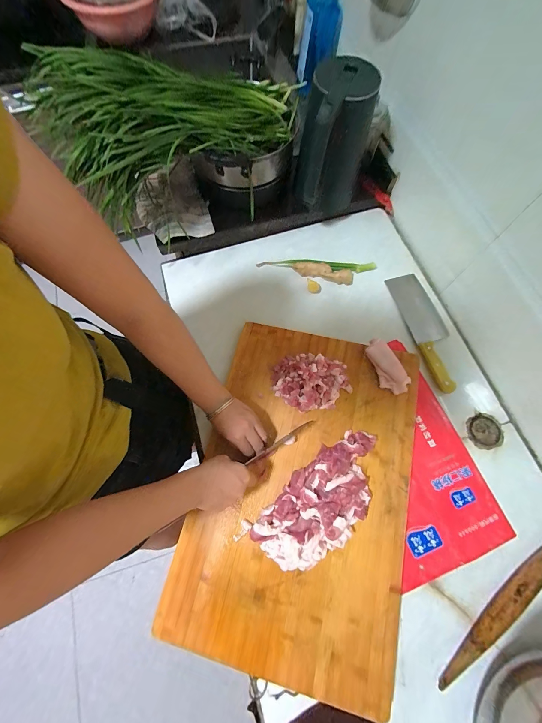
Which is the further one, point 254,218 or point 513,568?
point 254,218

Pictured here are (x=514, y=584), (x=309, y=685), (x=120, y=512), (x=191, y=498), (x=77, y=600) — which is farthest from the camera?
(x=77, y=600)

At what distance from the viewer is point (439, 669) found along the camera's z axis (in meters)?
0.43

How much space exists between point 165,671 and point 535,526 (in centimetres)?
133.8

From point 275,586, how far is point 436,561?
0.905 feet

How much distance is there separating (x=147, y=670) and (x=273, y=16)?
226.8cm

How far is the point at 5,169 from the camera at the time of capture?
185 mm

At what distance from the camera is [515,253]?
19.16 inches

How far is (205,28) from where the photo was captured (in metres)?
0.93

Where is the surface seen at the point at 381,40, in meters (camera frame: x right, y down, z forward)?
(0.249, -0.723, 0.624)

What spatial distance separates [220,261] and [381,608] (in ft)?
2.48

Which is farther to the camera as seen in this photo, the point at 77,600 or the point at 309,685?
the point at 77,600

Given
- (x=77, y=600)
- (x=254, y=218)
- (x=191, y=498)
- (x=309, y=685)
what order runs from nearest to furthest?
(x=191, y=498) < (x=309, y=685) < (x=254, y=218) < (x=77, y=600)

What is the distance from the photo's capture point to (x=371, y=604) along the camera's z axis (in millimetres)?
433

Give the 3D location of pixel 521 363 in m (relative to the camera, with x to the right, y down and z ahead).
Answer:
(0.493, 0.004, 0.545)

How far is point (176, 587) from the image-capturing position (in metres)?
0.46

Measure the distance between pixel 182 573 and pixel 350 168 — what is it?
894mm

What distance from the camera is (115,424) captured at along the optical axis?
384mm

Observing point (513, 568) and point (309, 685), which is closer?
point (309, 685)

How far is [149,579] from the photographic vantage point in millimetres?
1060

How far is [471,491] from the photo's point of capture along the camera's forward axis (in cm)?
50.9

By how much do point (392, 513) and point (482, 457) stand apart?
0.22 meters

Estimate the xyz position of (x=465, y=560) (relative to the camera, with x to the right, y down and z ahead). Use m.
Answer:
(0.332, 0.340, 0.474)
